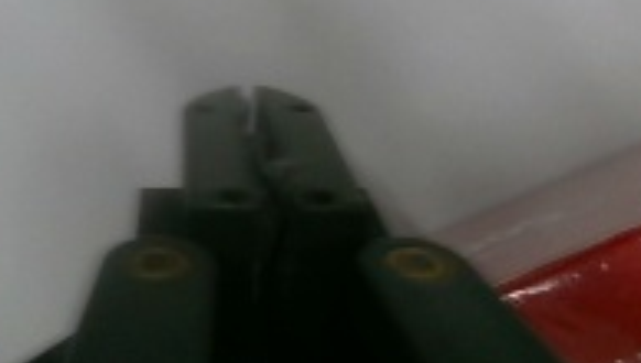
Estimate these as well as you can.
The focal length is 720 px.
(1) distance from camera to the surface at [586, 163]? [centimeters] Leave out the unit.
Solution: 16.0
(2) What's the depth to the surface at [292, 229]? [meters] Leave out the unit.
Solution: 0.080
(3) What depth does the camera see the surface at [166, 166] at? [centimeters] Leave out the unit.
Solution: 13.6
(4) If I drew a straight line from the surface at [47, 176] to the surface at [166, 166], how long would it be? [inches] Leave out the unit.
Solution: 0.9
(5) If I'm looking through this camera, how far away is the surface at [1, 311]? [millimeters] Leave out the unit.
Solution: 124
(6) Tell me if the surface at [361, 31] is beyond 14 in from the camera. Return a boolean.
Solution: False
